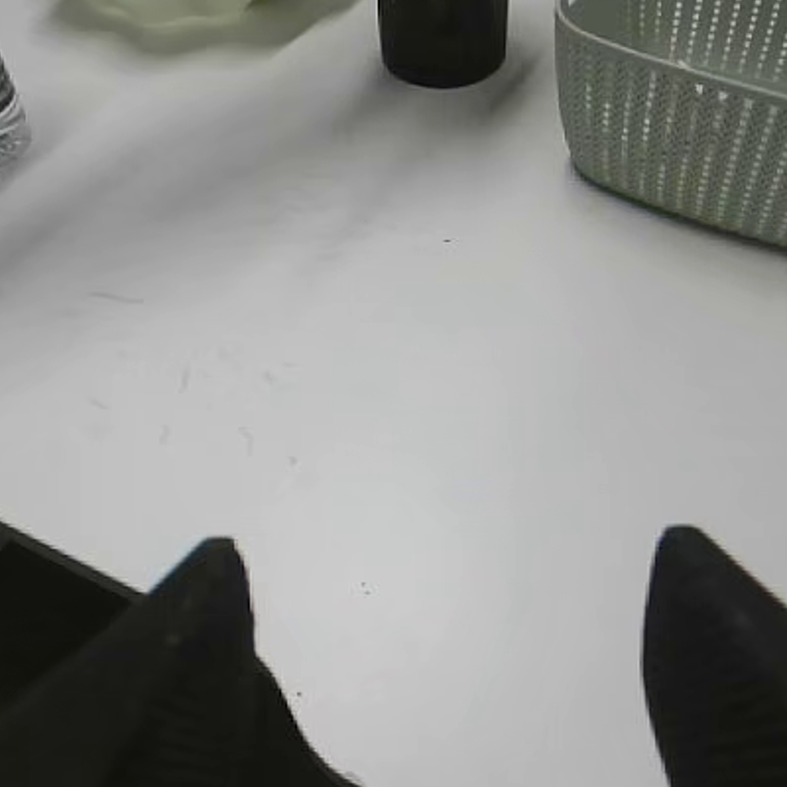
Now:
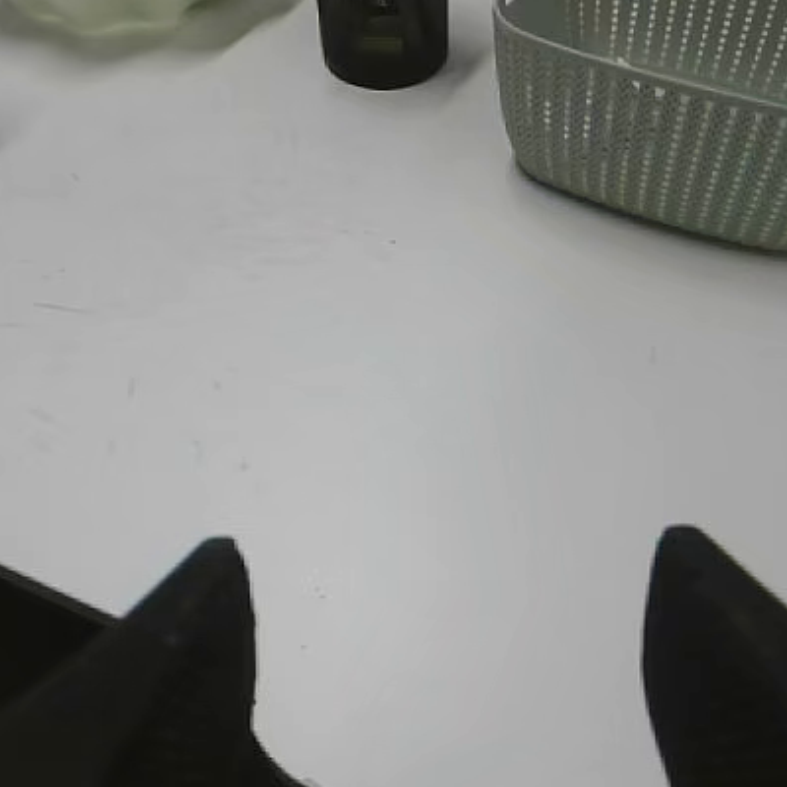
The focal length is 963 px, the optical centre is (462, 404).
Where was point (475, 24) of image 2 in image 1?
[536, 24]
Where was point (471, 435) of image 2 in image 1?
[520, 437]
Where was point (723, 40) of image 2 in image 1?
[786, 44]
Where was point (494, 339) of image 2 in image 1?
[546, 341]
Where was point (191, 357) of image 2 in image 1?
[245, 350]
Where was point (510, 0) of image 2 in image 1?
[572, 1]
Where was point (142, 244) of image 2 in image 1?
[199, 237]
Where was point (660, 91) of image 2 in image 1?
[722, 95]
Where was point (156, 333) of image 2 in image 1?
[211, 325]
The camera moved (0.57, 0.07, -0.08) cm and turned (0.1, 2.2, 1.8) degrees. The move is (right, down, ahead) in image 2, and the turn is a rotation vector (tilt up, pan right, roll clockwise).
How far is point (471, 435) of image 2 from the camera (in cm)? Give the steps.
In image 1: (520, 437)
Lens distortion: small
Corrected for the turn = (520, 437) rotated by (-0.1, -2.2, -1.8) degrees = (484, 437)
Disparity in x = 484 − 471 = 13 px
Pixels from centre = 484 − 462 = 22 px
Depth = (focal length × move right − pixels from centre × move ahead) ÷ disparity = (963 × 0.57 − 22 × (-0.08)) ÷ 13 = (548.91 − (-1.76)) ÷ 13 = 550.67 ÷ 13 = 42.4 cm
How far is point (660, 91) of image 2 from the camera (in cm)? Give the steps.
In image 1: (722, 95)
Lens distortion: small
Corrected for the turn = (722, 95) rotated by (-0.1, -2.2, -1.8) degrees = (673, 92)
Disparity in x = 673 − 660 = 13 px
Pixels from centre = 673 − 462 = 211 px
Depth = (focal length × move right − pixels from centre × move ahead) ÷ disparity = (963 × 0.57 − 211 × (-0.08)) ÷ 13 = (548.91 − (-16.88)) ÷ 13 = 565.79 ÷ 13 = 43.5 cm
